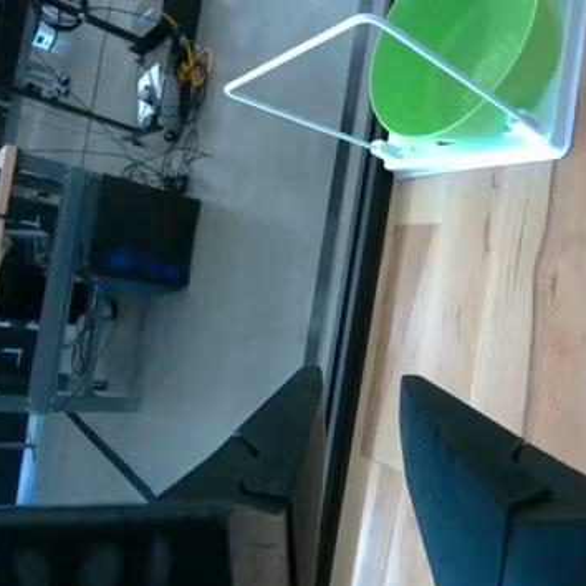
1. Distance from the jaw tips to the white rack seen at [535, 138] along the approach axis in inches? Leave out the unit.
8.6
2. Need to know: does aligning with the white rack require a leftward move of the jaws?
no
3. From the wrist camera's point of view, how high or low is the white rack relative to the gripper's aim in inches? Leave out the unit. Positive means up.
1.6
